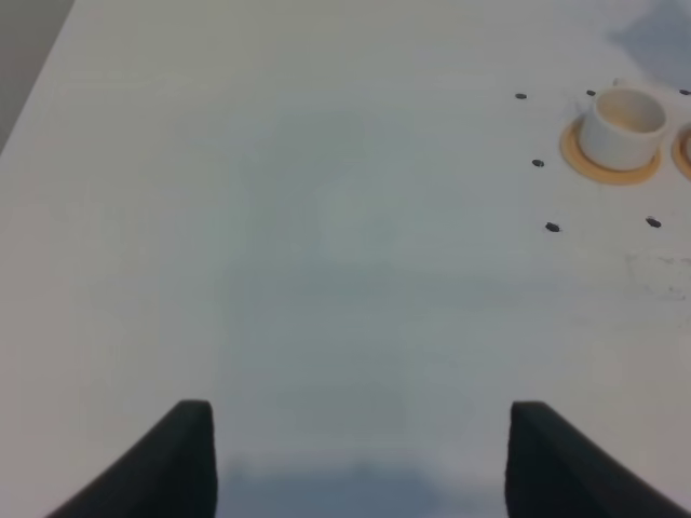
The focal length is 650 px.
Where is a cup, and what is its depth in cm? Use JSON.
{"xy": [627, 121], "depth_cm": 44.1}
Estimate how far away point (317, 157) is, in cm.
45.2
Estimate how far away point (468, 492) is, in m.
0.310
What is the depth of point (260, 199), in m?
0.428
